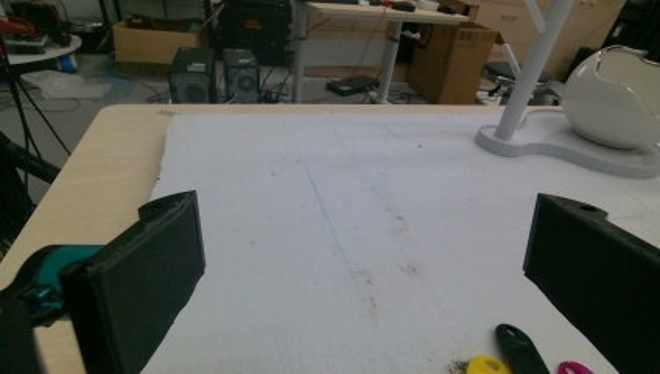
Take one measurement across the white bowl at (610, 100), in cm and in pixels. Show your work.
Real span ≈ 12.4 cm
Edges: (610, 47), (610, 145)
Apparent span = 145 − 47 = 98 px
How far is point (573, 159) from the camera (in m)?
0.404
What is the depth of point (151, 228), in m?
0.068
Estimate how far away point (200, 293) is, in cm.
20.2
